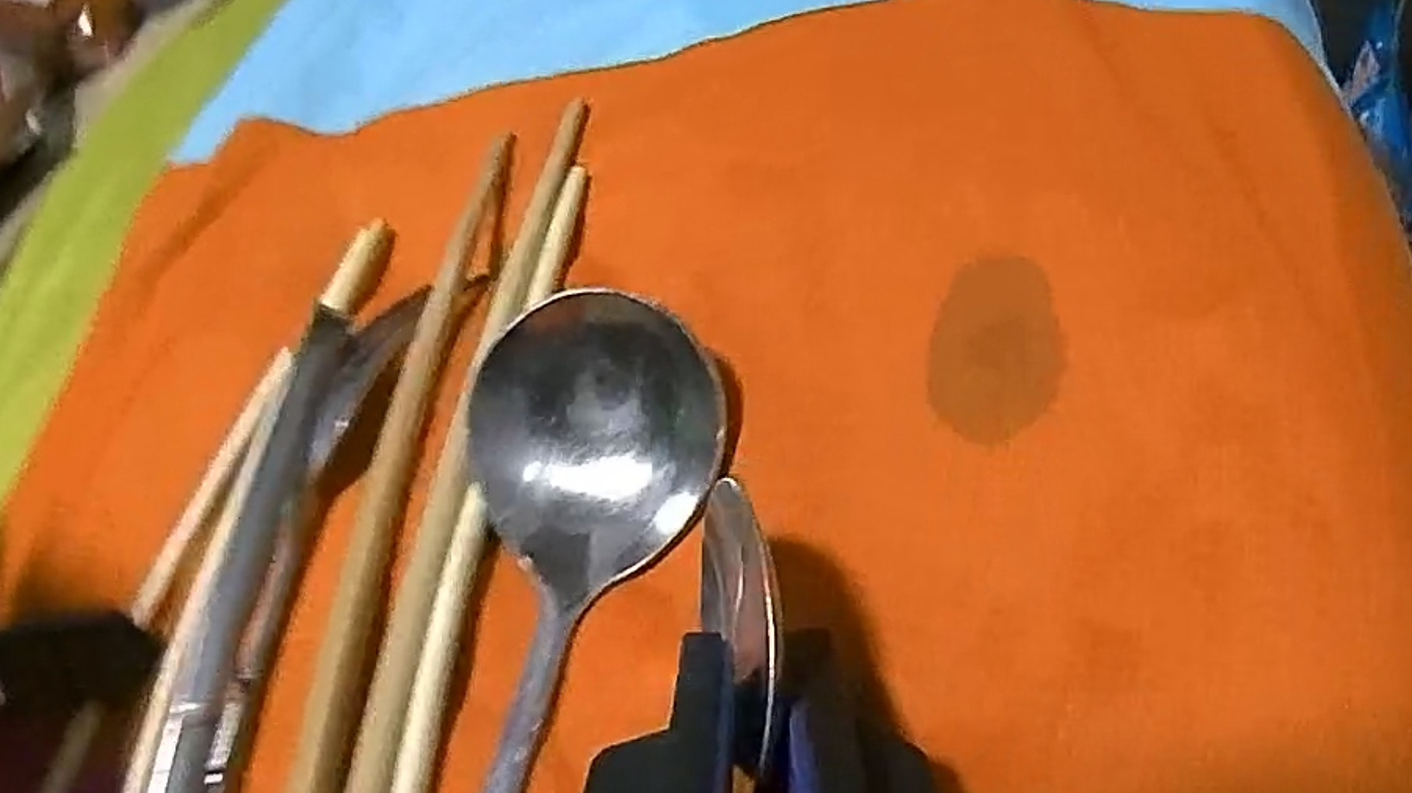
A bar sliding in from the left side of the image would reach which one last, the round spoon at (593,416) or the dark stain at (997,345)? the dark stain
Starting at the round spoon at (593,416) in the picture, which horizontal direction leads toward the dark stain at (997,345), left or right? right
